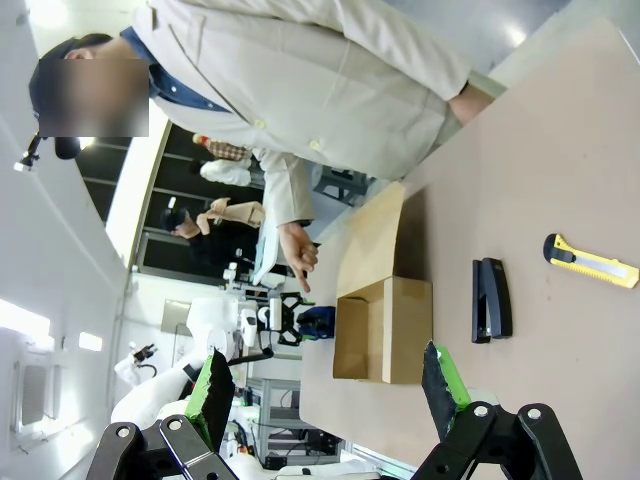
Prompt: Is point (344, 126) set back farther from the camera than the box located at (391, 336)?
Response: Yes.

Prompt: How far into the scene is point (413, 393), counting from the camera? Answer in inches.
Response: 24.7in.

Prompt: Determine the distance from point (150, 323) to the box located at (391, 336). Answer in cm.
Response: The distance is about 569.9cm.

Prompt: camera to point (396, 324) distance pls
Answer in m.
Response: Point (396, 324) sits about 0.587m away.

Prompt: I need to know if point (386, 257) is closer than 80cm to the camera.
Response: Yes.

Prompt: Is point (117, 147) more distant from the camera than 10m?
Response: No.

